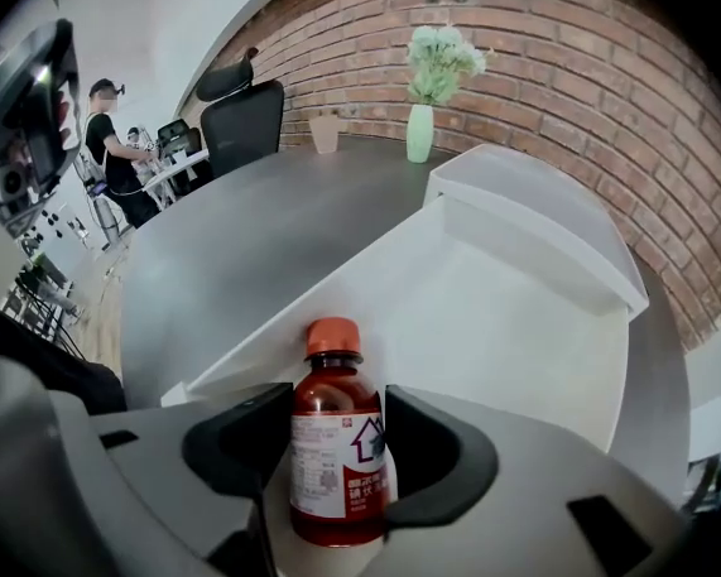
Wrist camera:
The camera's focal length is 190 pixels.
Need depth of the small bottle from the camera. Roughly is fine.
~7 centimetres.

Tell me if the point at (264, 332) is nearer to the camera than 4.8 centimetres. Reply YES or NO.
NO.

Tell me how far it is between the point at (188, 296) and the point at (282, 346). Roughly is fine.
~18 centimetres.

Locate an open white box and estimate the distance from the camera (centimetres).
(509, 311), 13 centimetres

